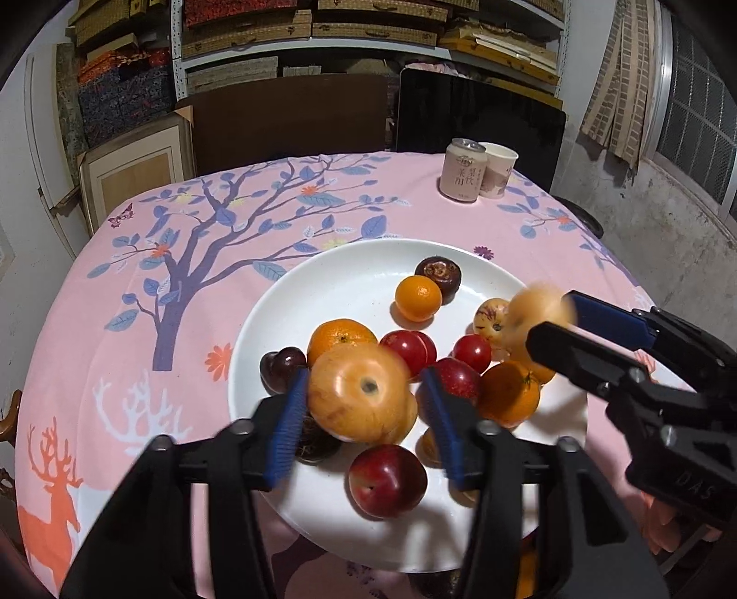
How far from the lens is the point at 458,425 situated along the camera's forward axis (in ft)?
0.263

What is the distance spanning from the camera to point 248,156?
1.003 metres

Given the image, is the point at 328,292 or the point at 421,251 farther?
the point at 421,251

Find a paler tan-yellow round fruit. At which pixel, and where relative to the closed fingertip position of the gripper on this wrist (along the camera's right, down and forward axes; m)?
(534, 314), offset (0.075, -0.030, -0.021)

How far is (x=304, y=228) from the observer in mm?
326

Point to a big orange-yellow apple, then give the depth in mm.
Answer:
(361, 396), 103 mm

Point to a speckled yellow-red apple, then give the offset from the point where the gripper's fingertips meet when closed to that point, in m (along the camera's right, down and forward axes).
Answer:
(490,318), offset (0.094, -0.024, 0.065)

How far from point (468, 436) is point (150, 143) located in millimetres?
1352

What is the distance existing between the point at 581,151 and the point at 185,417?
187.8 cm

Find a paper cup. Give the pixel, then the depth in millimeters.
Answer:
[498,169], 378 millimeters

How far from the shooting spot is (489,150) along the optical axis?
1.225ft

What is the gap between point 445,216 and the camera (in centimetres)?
36.7

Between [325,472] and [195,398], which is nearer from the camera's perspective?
[325,472]

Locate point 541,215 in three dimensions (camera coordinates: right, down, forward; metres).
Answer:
(0.301, -0.150, 0.396)

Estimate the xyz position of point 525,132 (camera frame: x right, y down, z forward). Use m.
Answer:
(0.833, -0.883, 1.087)

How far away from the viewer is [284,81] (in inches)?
33.29

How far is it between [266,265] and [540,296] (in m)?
0.246

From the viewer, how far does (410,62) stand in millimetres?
930

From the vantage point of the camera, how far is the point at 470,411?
0.086 m

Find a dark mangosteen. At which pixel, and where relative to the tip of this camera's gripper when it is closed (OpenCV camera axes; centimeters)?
[438,273], offset (6.4, -6.1, 10.6)

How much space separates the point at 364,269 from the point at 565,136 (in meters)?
1.753

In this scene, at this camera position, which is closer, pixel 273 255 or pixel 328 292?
pixel 328 292
